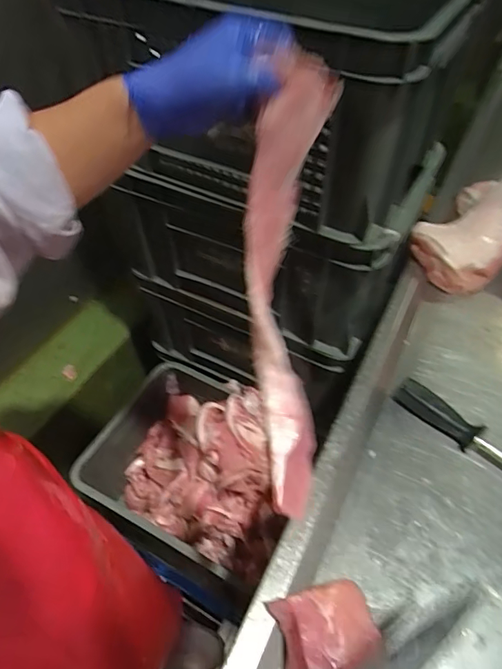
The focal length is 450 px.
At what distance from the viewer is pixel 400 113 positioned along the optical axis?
502 millimetres

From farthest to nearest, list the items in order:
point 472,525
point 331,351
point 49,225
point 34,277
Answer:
point 34,277
point 331,351
point 472,525
point 49,225

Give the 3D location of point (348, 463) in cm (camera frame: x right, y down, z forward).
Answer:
(12.5, 16.5, 57.5)

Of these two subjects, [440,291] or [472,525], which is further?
[440,291]

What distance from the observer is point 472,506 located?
21.92 inches

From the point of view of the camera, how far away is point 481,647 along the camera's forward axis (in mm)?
457

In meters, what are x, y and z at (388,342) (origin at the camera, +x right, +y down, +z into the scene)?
(0.216, 0.012, 0.701)

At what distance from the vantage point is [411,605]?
480 millimetres

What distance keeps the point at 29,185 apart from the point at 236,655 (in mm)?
475

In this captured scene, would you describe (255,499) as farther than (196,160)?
Yes

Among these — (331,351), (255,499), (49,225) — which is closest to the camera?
(49,225)

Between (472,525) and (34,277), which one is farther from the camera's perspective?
(34,277)

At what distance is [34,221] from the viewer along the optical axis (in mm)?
387

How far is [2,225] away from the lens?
15.25 inches

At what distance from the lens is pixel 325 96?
1.208 ft

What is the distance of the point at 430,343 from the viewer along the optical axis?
715 millimetres

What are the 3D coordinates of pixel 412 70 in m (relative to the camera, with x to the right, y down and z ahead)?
(0.172, -0.282, 0.478)

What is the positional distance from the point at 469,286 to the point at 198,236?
48.6cm

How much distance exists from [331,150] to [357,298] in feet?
0.801

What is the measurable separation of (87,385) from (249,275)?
2.718 ft

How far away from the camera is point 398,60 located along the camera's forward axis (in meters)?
0.470

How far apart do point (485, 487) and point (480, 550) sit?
8.1cm

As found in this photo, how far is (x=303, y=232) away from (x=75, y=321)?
2.415 ft
